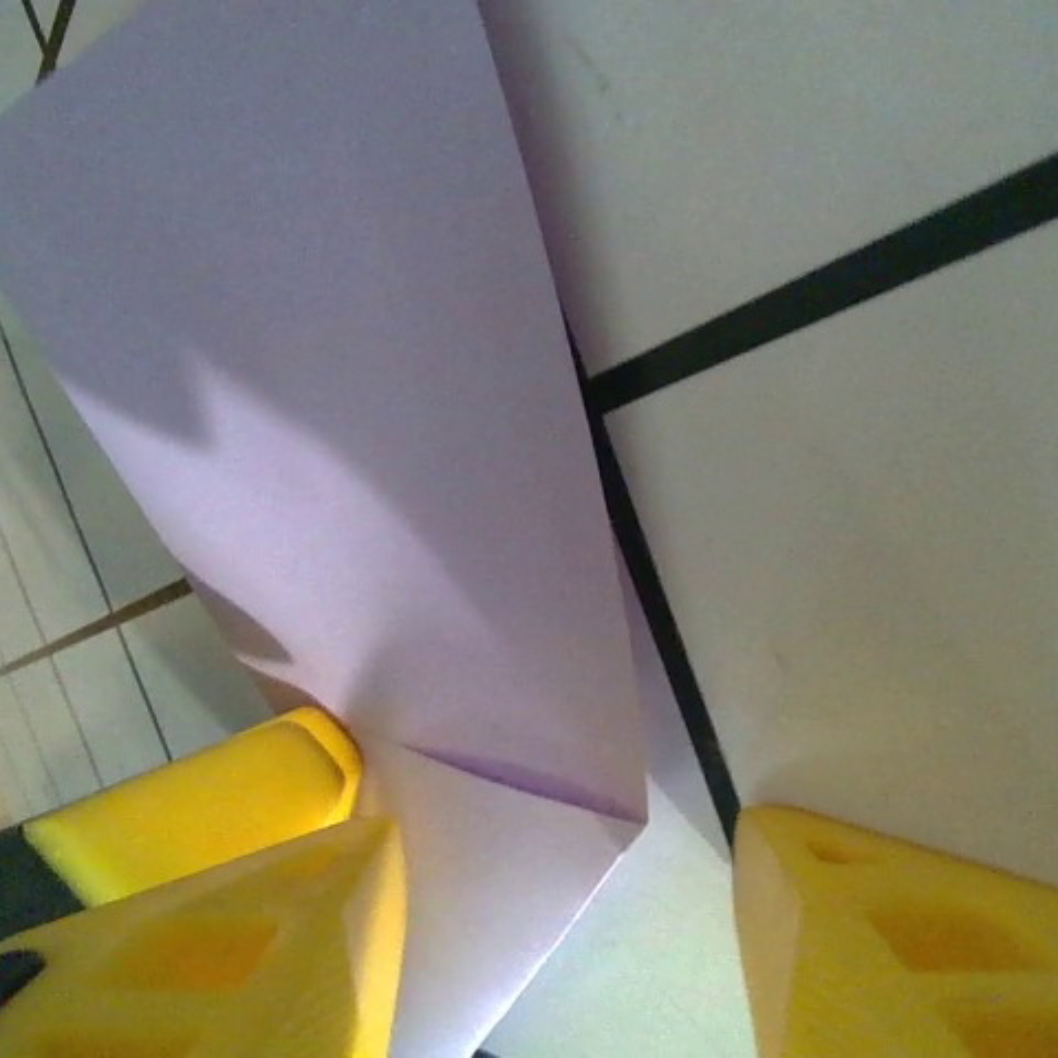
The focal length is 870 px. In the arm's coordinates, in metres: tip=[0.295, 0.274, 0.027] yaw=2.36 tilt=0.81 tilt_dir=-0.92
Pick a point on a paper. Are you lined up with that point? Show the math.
Paper: pixel (254, 221)
Where the gripper would land if lowered straight down: (651, 800)
Gap right in the image ~ -0.058 m
Gap up in the image ~ 0.065 m
Image right, in the arm's axes = (cos(yaw), sin(yaw)) = (cos(2.36), sin(2.36)) = (-0.710, 0.704)
Image up, in the arm's axes = (-sin(yaw), cos(yaw)) = (-0.704, -0.710)
Move = gap right * image right + gap up * image up = -0.058 * (-0.710, 0.704) + 0.065 * (-0.704, -0.710) = (-0.005, -0.087) m
Target = tip + move = (0.295, 0.274) + (-0.005, -0.087) = (0.290, 0.187) m
Length of the move = sqrt((-0.005)**2 + (-0.087)**2) = 0.087 m
Lined up (within 0.02 m)? 0.087 >= 0.02, so no
